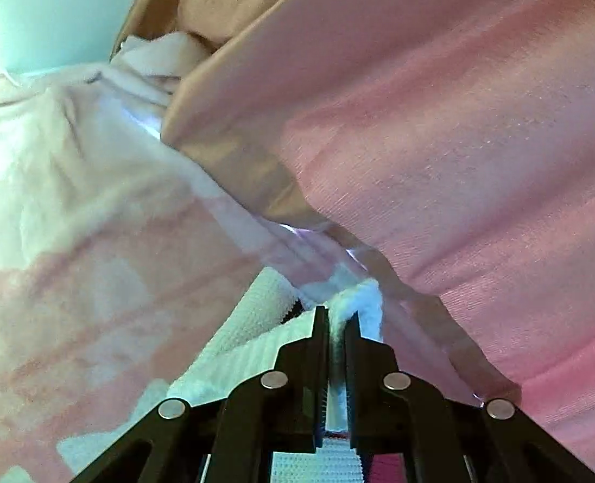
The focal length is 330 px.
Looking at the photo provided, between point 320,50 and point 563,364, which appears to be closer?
point 320,50

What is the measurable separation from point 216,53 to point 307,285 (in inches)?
10.09

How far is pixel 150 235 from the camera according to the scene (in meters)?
0.287

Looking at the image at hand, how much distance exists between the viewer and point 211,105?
295 millimetres

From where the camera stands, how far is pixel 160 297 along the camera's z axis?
26.1cm

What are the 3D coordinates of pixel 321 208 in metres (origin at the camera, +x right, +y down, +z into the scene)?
(0.026, -0.036, 0.365)

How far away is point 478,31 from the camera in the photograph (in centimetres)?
21.4

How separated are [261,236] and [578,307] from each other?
39.4cm

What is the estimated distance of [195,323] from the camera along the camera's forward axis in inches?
10.54

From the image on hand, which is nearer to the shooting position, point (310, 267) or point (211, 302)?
point (211, 302)

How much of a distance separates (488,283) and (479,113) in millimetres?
199

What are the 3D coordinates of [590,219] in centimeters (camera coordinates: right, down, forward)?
(30.1, -1.9, 24.6)

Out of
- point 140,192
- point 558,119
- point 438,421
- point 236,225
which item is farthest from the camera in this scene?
point 236,225

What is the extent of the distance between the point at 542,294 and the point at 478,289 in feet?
0.270

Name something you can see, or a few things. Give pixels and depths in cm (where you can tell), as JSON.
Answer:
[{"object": "sweater", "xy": [365, 305]}, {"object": "pale pink lace-patterned cloth", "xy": [39, 229]}, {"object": "tan hem", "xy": [528, 120], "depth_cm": 23.1}]

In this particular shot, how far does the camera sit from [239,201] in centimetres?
39.0

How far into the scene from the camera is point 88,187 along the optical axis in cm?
26.6

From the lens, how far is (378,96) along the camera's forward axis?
0.286m
